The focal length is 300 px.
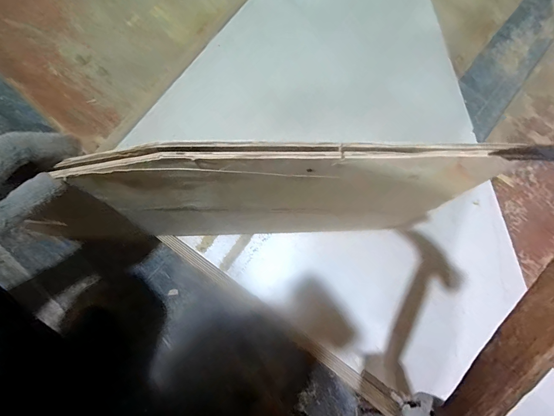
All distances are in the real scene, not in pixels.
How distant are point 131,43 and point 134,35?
0.74 inches

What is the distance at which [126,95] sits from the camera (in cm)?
61.5

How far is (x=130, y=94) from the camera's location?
60.9 centimetres

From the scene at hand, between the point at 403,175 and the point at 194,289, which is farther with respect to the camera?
the point at 194,289

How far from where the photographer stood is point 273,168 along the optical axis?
26.7 centimetres

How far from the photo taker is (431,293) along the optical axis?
1.770 feet

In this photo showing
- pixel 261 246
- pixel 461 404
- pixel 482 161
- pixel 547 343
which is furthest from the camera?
pixel 261 246

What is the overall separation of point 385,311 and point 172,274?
15.73 inches

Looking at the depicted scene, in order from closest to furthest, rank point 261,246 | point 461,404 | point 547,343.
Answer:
point 547,343 < point 461,404 < point 261,246

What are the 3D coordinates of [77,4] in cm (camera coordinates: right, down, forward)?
(-44.5, -45.3, 66.6)

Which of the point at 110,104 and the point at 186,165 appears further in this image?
the point at 110,104

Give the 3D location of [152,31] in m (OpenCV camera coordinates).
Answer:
(-0.270, -0.384, 0.649)

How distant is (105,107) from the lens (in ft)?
2.047

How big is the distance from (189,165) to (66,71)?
0.588 meters

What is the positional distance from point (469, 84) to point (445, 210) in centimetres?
29.0

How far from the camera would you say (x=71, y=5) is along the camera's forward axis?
0.658 meters

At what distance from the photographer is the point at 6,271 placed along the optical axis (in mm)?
570

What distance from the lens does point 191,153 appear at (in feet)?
0.815

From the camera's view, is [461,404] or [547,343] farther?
[461,404]

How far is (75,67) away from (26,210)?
49.9 cm

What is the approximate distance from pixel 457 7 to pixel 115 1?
0.766 metres

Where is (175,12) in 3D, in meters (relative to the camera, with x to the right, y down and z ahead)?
(-0.230, -0.441, 0.675)

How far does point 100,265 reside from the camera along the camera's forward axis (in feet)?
1.898
